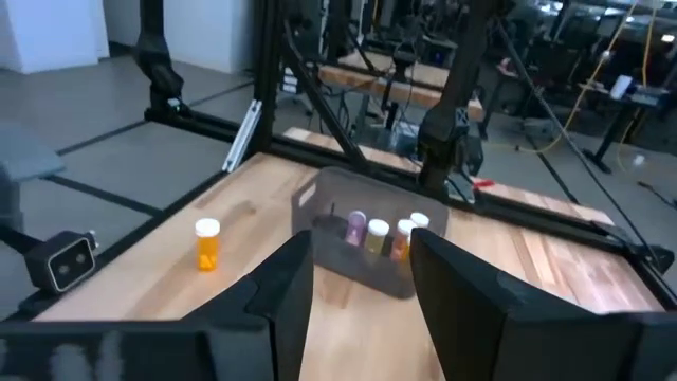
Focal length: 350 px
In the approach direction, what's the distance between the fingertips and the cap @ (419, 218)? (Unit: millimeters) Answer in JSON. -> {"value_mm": 334}
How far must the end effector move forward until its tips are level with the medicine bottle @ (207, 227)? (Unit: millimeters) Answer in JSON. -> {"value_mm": 252}
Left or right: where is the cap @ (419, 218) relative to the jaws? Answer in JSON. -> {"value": "right"}
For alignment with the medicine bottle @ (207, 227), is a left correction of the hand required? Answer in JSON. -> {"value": true}
